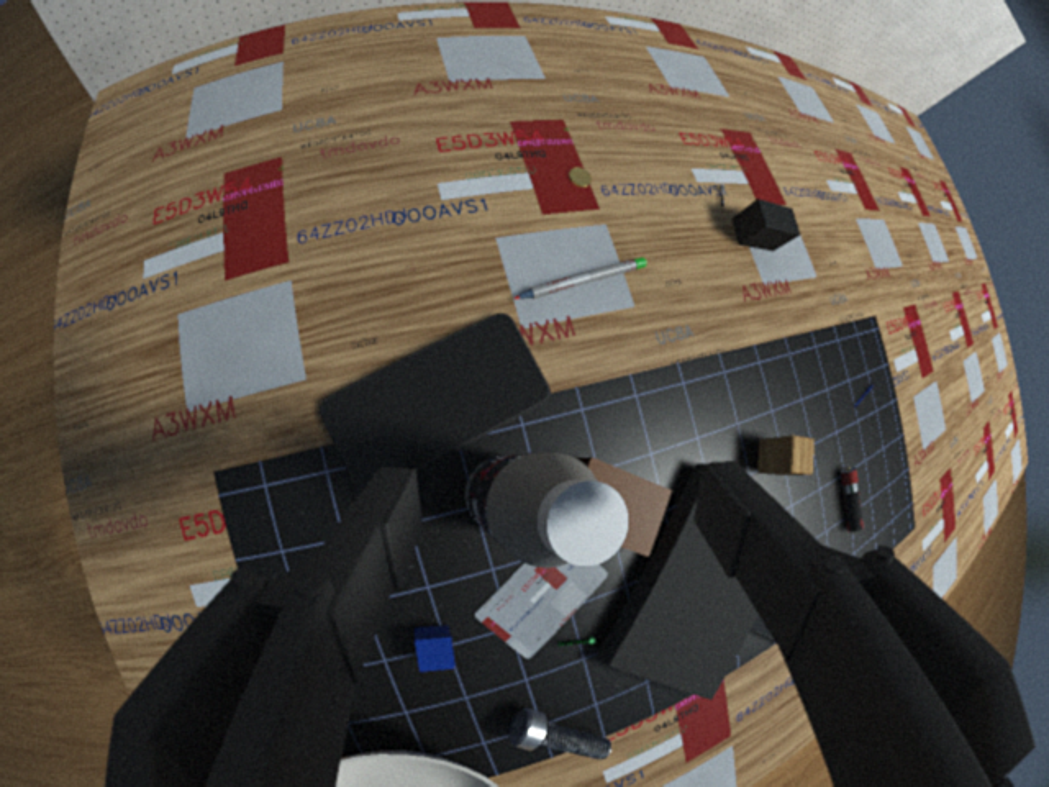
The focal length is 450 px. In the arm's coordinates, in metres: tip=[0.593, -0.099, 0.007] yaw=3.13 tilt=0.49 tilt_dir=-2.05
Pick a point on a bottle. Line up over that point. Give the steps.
Bottle: pixel (564, 514)
Spot straight below the gripper: (517, 488)
Error right in the image ≈ 0.009 m
Error up in the image ≈ -0.007 m
Image right, in the arm's axes = (cos(yaw), sin(yaw)) = (cos(3.13), sin(3.13)) = (-1.000, 0.012)
Image up, in the arm's axes = (-sin(yaw), cos(yaw)) = (-0.012, -1.000)
Move = error right * image right + error up * image up = 0.009 * (-1.000, 0.012) + (-0.007) * (-0.012, -1.000) = (-0.009, 0.007) m
Target = tip + move = (0.593, -0.099) + (-0.009, 0.007) = (0.584, -0.092) m
Distance to move = sqrt((-0.009)^2 + 0.007^2) = 0.011 m
Already lined up (within 0.02 m)? 0.011 < 0.02, so yes
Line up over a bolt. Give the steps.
Bolt: pixel (577, 641)
Spot straight below the gripper: (517, 488)
Error right in the image ≈ 0.068 m
Error up in the image ≈ -0.122 m
Image right, in the arm's axes = (cos(yaw), sin(yaw)) = (cos(3.13), sin(3.13)) = (-1.000, 0.012)
Image up, in the arm's axes = (-sin(yaw), cos(yaw)) = (-0.012, -1.000)
Move = error right * image right + error up * image up = 0.068 * (-1.000, 0.012) + (-0.122) * (-0.012, -1.000) = (-0.067, 0.123) m
Target = tip + move = (0.593, -0.099) + (-0.067, 0.123) = (0.526, 0.024) m
Distance to move = sqrt((-0.067)^2 + 0.123^2) = 0.140 m
Already lined up (within 0.02 m)? 0.140 >= 0.02, so no
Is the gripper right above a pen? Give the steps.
Pen: pixel (582, 277)
Spot straight below the gripper: (517, 488)
Error right in the image ≈ 0.076 m
Error up in the image ≈ 0.146 m
Image right, in the arm's axes = (cos(yaw), sin(yaw)) = (cos(3.13), sin(3.13)) = (-1.000, 0.012)
Image up, in the arm's axes = (-sin(yaw), cos(yaw)) = (-0.012, -1.000)
Move = error right * image right + error up * image up = 0.076 * (-1.000, 0.012) + 0.146 * (-0.012, -1.000) = (-0.078, -0.145) m
Target = tip + move = (0.593, -0.099) + (-0.078, -0.145) = (0.515, -0.244) m
Distance to move = sqrt((-0.078)^2 + (-0.145)^2) = 0.165 m
Lined up (within 0.02 m)? 0.165 >= 0.02, so no
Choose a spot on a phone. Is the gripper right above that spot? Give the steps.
Phone: pixel (435, 399)
Spot straight below the gripper: (517, 488)
Error right in the image ≈ -0.030 m
Error up in the image ≈ 0.052 m
Image right, in the arm's axes = (cos(yaw), sin(yaw)) = (cos(3.13), sin(3.13)) = (-1.000, 0.012)
Image up, in the arm's axes = (-sin(yaw), cos(yaw)) = (-0.012, -1.000)
Move = error right * image right + error up * image up = -0.030 * (-1.000, 0.012) + 0.052 * (-0.012, -1.000) = (0.029, -0.052) m
Target = tip + move = (0.593, -0.099) + (0.029, -0.052) = (0.622, -0.151) m
Distance to move = sqrt(0.029^2 + (-0.052)^2) = 0.060 m
Lined up (within 0.02 m)? 0.060 >= 0.02, so no
